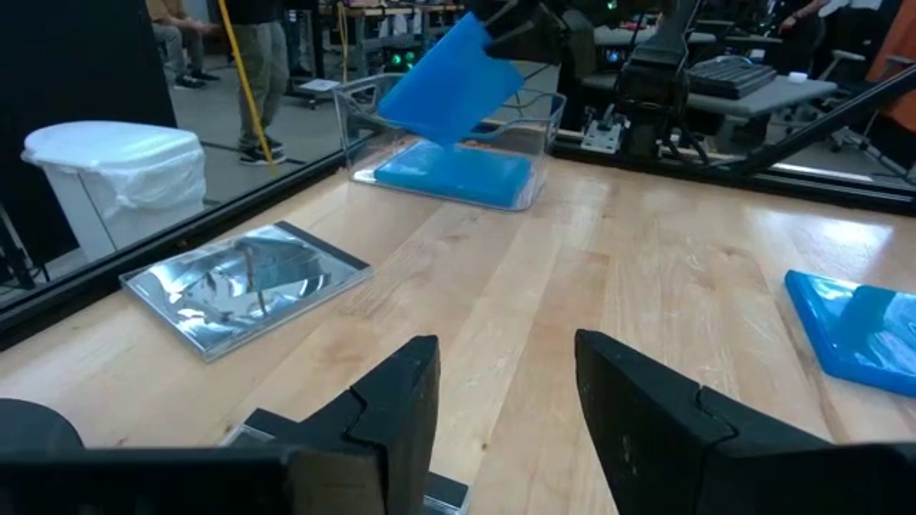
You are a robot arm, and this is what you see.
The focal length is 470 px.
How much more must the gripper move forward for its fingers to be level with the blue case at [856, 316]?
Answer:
9 inches
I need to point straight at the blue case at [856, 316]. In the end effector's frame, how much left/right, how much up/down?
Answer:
Right by 11 inches, down by 4 inches
